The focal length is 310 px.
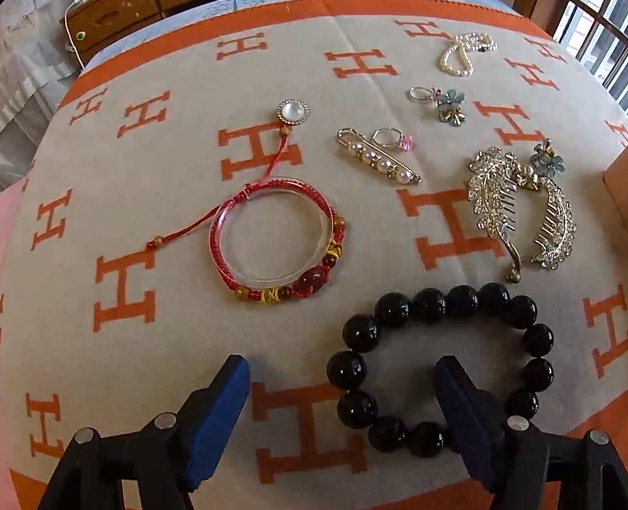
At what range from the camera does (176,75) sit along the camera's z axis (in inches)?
8.62

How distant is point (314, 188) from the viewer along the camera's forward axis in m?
0.152

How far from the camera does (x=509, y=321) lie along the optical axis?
0.111 m

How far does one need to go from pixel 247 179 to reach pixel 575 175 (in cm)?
21.4

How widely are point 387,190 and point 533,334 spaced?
0.324 feet

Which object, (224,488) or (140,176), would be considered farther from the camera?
(140,176)

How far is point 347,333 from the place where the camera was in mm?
113

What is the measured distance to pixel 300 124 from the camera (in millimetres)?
173

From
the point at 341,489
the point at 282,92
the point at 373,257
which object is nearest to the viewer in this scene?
the point at 341,489

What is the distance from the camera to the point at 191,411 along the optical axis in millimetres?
77

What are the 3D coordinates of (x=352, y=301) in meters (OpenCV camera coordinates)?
(0.016, 0.020, 0.128)

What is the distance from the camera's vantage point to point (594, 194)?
0.466 ft

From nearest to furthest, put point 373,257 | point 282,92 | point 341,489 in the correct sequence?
point 341,489
point 373,257
point 282,92

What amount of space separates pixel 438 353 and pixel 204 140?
0.177 m

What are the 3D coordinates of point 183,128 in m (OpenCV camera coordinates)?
(-0.090, -0.088, 0.184)

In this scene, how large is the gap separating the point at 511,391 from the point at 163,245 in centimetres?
18.3

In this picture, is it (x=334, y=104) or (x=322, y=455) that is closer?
(x=322, y=455)

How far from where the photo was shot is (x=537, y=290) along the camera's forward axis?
0.121 meters

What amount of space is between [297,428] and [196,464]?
0.056 meters

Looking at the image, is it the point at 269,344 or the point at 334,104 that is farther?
the point at 334,104

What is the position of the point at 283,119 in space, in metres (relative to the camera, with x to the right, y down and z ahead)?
(-0.019, -0.082, 0.172)

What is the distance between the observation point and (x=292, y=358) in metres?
0.120

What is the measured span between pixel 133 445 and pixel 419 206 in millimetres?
152
